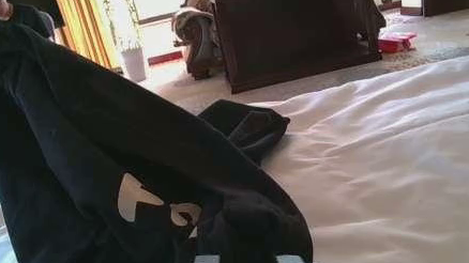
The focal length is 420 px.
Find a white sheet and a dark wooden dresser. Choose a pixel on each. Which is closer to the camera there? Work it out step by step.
White sheet: pixel (428, 173), depth ≈ 35.1 cm
Dark wooden dresser: pixel (298, 18), depth ≈ 308.5 cm
Depths: 35.1 < 308.5
Answer: white sheet
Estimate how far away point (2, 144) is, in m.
0.370
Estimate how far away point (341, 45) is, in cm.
321.2
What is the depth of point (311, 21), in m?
3.107
